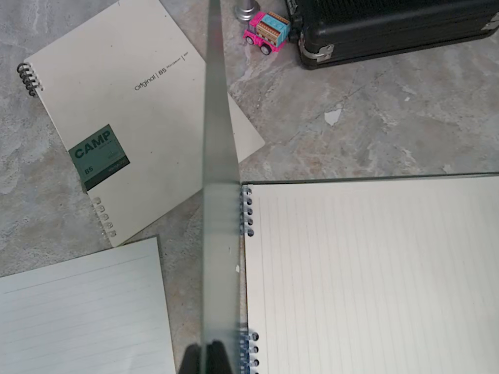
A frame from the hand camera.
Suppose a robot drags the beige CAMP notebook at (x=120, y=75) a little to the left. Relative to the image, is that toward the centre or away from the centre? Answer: away from the centre
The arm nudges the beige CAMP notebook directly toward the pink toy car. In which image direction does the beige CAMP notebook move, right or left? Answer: right
